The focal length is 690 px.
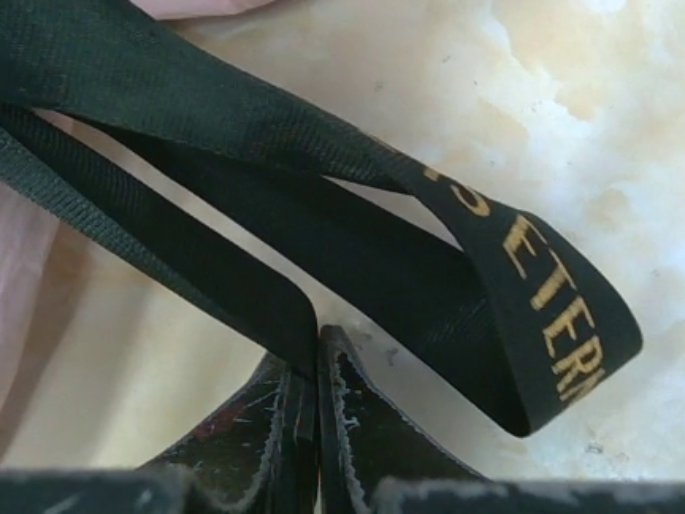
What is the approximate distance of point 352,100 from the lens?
0.161 meters

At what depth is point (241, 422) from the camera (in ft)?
0.300

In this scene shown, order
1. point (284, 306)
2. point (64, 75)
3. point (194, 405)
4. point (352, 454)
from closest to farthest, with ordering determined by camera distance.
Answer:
1. point (352, 454)
2. point (64, 75)
3. point (284, 306)
4. point (194, 405)

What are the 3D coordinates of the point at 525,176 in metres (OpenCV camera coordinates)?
(0.041, -0.018, 0.154)

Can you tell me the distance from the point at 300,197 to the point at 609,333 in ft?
0.200

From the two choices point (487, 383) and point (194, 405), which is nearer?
point (487, 383)

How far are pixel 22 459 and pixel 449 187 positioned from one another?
121 mm

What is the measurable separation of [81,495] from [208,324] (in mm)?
128

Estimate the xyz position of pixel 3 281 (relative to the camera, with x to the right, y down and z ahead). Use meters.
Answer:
(-0.059, 0.004, 0.118)

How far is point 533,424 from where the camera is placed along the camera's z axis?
123 mm

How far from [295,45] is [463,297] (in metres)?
0.075

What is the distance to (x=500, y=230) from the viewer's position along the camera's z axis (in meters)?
0.117

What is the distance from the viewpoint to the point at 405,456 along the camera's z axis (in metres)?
0.081

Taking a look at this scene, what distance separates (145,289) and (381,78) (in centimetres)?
7.5

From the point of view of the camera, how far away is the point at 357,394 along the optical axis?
10.3 cm

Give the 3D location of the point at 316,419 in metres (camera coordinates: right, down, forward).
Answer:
(-0.004, 0.023, 0.099)

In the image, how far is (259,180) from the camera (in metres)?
0.123

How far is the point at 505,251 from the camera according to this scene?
0.115 meters

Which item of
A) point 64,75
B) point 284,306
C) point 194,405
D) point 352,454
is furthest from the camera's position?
point 194,405

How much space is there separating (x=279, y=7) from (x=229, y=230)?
0.058m

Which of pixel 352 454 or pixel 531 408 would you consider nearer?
pixel 352 454

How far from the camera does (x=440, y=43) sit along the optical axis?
0.525 feet

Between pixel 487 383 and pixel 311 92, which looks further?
pixel 311 92
